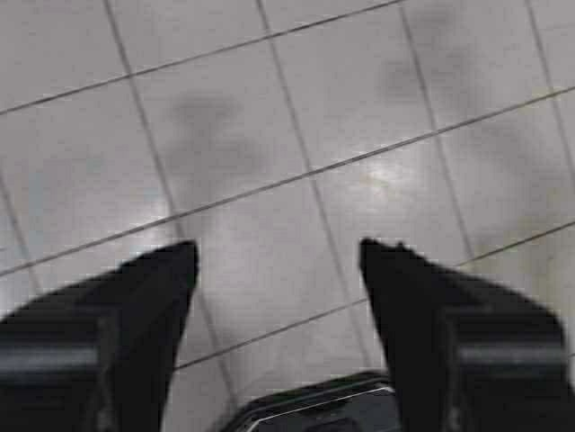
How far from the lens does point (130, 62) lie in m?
1.096

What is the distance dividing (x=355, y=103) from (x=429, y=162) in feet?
0.628

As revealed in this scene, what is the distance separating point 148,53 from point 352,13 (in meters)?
0.403

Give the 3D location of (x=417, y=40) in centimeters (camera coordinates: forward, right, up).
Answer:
(118.1, 25.3, 38.2)

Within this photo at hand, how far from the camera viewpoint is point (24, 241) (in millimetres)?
1087

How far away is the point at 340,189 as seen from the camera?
1156 mm

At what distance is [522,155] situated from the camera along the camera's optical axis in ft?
4.003

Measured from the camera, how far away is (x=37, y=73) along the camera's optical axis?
42.20 inches

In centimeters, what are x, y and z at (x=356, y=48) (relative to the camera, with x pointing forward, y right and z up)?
(117.0, 13.1, 36.2)

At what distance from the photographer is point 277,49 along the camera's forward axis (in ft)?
3.759

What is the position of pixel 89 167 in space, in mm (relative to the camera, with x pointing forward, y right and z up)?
(1098, -369, 120)

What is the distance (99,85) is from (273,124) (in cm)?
32.6

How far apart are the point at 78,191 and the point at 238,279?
1.111ft

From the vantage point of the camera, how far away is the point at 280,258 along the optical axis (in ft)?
3.794

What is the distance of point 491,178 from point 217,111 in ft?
1.860

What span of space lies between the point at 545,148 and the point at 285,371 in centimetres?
69.5

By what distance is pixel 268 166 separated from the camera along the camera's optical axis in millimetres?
1147

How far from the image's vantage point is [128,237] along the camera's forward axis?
3.697 ft
